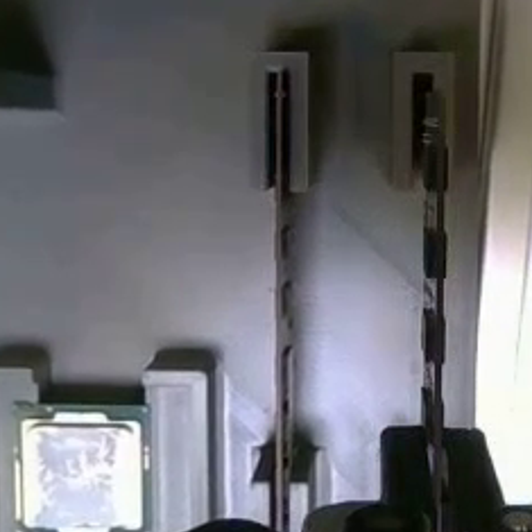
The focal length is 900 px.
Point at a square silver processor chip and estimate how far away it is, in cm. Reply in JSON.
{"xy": [80, 453], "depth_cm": 23.9}
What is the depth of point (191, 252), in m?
0.246
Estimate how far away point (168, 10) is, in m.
0.240
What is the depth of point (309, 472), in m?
0.243
